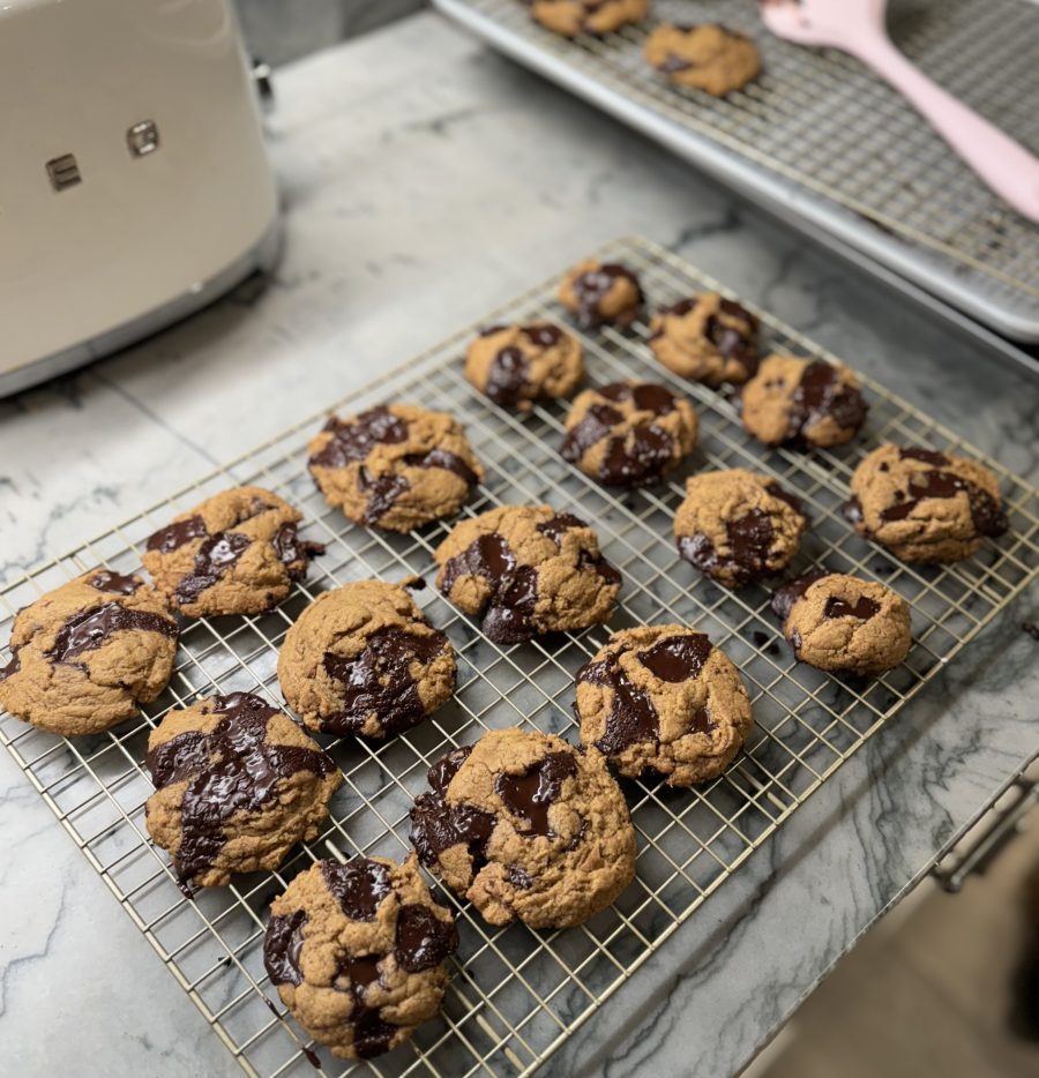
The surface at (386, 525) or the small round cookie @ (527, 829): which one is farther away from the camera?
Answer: The surface at (386, 525)
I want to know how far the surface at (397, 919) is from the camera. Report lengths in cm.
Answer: 53.1 cm
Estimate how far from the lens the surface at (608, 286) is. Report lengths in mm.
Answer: 728 mm
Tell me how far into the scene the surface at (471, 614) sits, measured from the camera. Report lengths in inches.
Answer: 24.5 in
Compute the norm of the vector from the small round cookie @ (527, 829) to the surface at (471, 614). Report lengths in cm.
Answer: 10.5 cm
